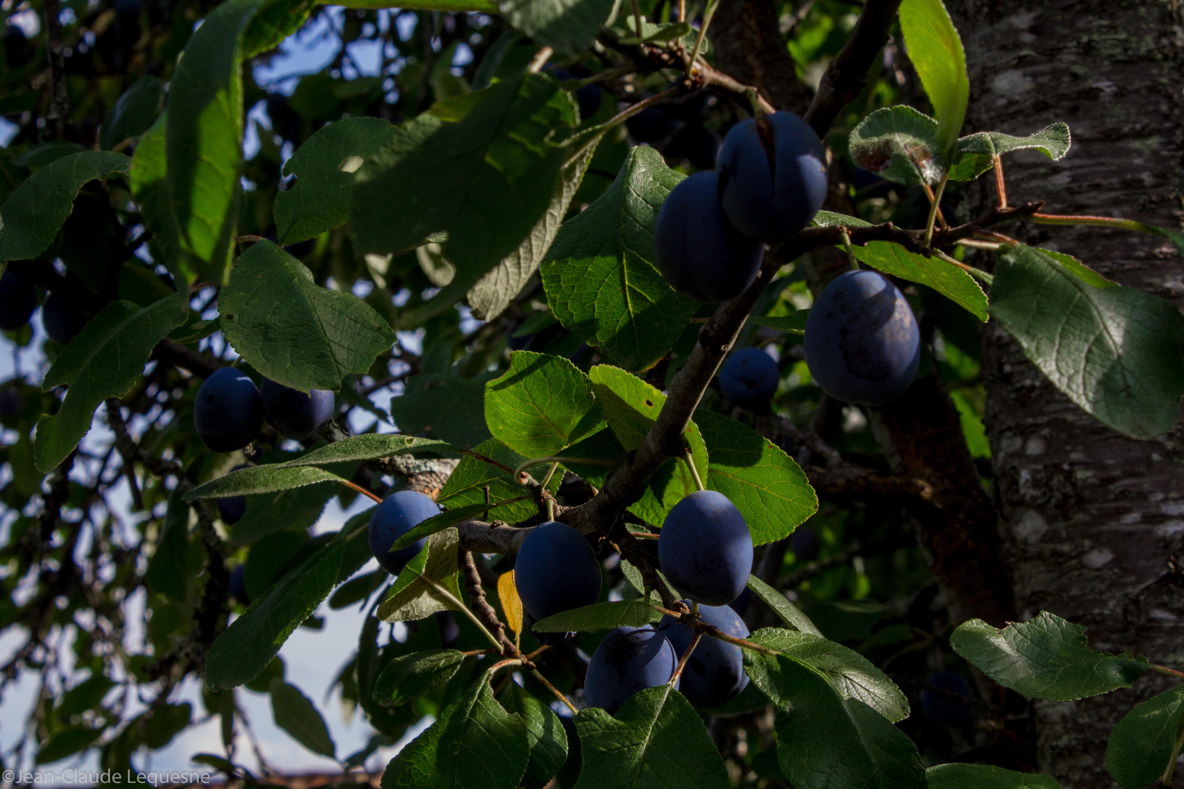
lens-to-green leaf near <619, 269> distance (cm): 32
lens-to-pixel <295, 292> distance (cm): 35
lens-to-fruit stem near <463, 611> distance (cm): 37
